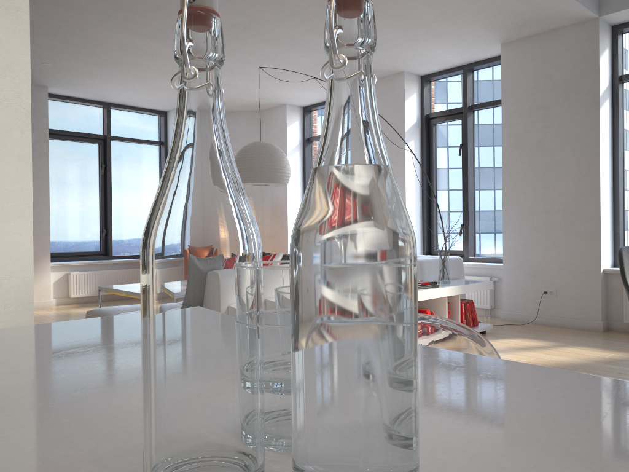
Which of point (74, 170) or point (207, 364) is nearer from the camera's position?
point (207, 364)

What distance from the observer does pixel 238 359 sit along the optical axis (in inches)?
10.8

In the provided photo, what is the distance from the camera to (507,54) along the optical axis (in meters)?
5.86

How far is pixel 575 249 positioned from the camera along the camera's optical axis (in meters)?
5.37

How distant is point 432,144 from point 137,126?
186 inches

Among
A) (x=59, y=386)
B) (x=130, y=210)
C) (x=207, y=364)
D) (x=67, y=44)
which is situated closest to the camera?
(x=207, y=364)

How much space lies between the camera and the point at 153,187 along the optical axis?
8959 millimetres

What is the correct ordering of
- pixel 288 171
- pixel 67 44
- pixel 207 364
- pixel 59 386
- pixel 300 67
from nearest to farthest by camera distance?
pixel 207 364
pixel 59 386
pixel 288 171
pixel 67 44
pixel 300 67

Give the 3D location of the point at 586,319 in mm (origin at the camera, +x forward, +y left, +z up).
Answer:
(5299, -2650, -810)

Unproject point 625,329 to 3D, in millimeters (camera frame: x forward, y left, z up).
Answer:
(5173, -2954, -890)

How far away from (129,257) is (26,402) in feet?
27.9

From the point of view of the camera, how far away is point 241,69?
6.69 meters

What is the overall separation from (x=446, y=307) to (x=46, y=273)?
546cm

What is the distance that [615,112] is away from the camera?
540 centimetres

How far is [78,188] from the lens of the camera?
8135mm

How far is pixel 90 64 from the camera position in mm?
6454

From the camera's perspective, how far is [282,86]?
297 inches

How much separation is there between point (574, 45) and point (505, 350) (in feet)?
10.2

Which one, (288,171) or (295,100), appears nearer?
(288,171)

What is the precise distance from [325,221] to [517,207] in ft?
19.5

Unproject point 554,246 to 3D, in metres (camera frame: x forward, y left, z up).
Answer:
(5.51, -2.43, -0.10)

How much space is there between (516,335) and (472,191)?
215 centimetres
